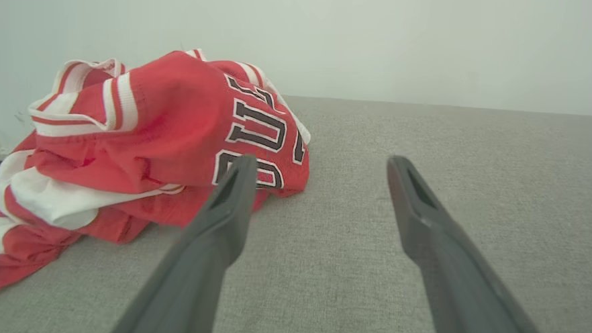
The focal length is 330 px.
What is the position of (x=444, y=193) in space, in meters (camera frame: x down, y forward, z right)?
(0.024, 0.281, 0.131)

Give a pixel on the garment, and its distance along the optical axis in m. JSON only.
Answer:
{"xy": [148, 142], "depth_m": 0.197}

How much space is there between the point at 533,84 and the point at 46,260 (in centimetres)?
77.9

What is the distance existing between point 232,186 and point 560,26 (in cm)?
71.6

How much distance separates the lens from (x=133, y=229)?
0.244 meters

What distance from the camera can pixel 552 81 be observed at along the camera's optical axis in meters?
0.592

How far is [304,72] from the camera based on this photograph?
65.8 cm

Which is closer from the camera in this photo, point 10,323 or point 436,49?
point 10,323

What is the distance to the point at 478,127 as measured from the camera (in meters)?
0.389

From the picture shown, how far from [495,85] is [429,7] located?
0.684ft

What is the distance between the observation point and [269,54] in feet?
2.125

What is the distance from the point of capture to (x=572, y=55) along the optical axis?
0.562 meters

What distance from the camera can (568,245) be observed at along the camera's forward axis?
233 mm

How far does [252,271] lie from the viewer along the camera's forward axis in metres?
0.233

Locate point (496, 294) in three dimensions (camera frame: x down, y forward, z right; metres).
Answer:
(0.025, 0.062, 0.039)

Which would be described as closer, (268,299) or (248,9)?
(268,299)

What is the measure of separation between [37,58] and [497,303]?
948 mm

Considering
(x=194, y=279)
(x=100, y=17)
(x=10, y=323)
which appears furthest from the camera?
(x=100, y=17)
